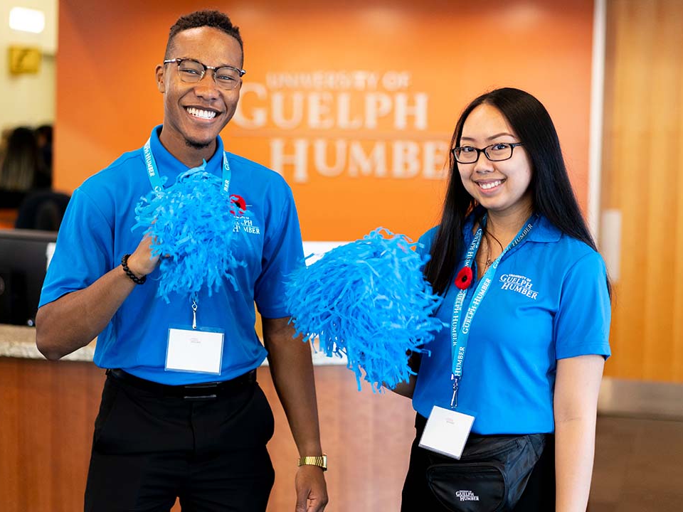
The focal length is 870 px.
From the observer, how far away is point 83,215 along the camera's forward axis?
1639 mm

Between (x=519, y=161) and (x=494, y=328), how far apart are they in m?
0.31

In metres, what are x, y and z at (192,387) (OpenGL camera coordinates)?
(-0.29, -0.26, -1.69)

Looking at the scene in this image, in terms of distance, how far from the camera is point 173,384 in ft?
5.50

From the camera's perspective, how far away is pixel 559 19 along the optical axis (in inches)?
221

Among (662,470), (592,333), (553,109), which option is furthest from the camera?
(553,109)

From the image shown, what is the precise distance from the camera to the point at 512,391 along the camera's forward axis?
62.2 inches

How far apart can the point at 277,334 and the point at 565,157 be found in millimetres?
4055

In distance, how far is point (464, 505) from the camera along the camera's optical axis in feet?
5.17

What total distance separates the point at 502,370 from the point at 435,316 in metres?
0.17

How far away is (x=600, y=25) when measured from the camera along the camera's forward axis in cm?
559

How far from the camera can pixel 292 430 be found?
1.82 m

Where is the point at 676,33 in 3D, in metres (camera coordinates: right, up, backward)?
(2.17, 1.45, -5.65)

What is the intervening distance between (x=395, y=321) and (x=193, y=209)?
0.39 m

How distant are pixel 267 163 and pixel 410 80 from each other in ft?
3.60

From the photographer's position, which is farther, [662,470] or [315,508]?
[662,470]

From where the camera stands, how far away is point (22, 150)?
6.41m

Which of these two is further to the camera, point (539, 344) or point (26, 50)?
point (26, 50)

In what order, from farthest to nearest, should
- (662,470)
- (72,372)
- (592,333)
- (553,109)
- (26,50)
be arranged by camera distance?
(26,50)
(553,109)
(662,470)
(72,372)
(592,333)

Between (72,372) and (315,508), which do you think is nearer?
(315,508)

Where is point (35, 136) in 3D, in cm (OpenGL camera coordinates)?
(-231, 90, -654)

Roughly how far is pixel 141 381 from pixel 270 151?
4.28m

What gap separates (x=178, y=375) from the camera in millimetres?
1672
